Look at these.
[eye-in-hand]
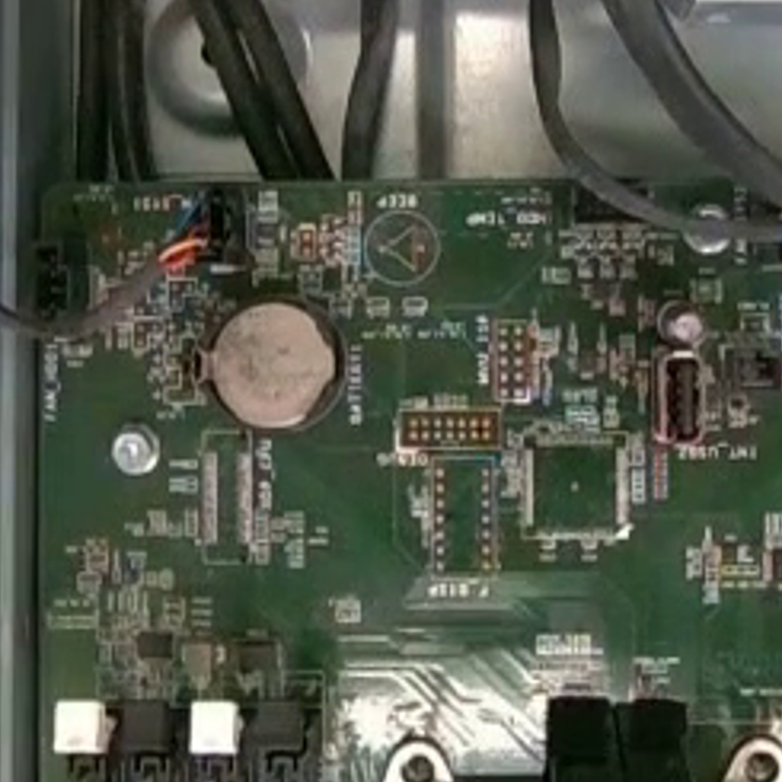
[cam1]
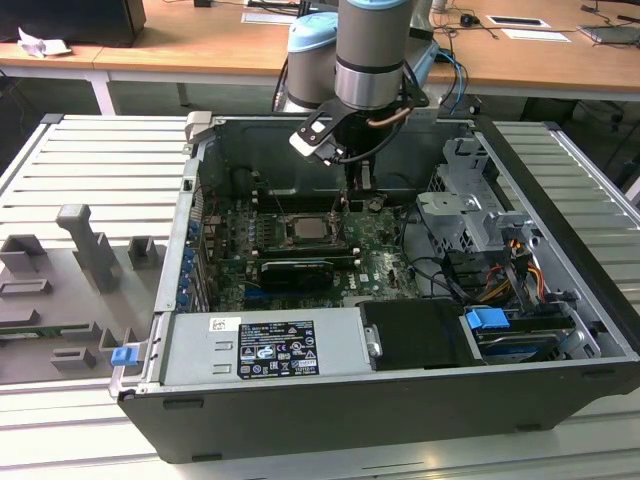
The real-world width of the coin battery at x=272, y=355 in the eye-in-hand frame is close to 2 cm.
